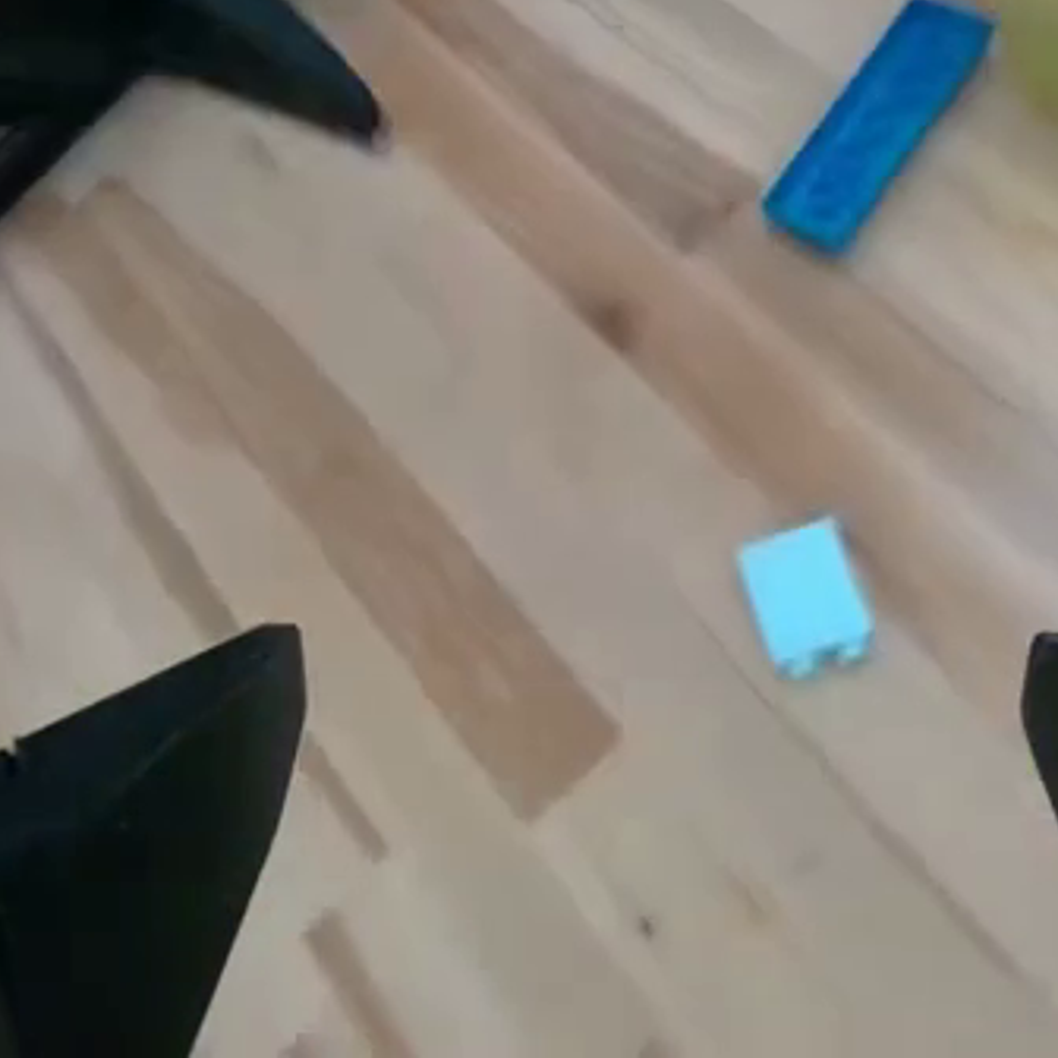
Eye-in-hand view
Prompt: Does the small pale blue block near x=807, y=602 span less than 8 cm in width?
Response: Yes

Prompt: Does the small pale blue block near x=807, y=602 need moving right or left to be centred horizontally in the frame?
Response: left

